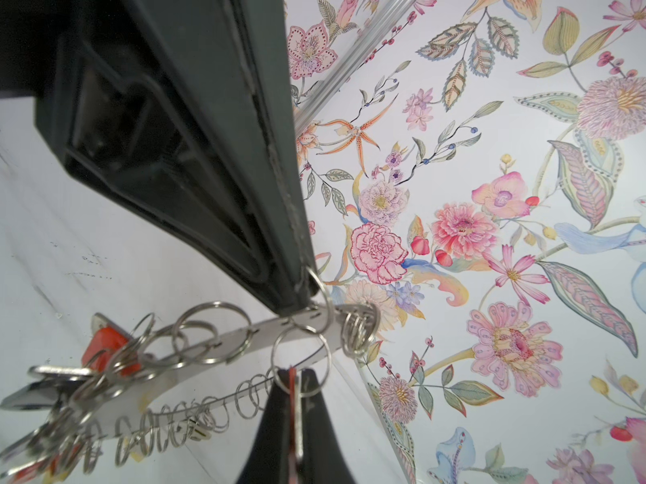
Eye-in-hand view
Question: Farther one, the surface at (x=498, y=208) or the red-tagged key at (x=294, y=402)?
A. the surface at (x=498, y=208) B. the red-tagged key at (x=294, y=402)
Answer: A

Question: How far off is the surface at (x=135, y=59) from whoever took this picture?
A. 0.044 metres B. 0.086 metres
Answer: A

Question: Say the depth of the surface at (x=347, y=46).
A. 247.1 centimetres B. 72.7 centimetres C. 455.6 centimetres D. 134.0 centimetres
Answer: B

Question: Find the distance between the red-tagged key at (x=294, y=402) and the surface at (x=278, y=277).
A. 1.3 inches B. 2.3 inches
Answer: A

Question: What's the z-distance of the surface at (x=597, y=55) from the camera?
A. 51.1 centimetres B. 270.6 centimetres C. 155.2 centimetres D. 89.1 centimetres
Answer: A

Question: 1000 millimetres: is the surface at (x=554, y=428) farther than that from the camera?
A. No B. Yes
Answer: A

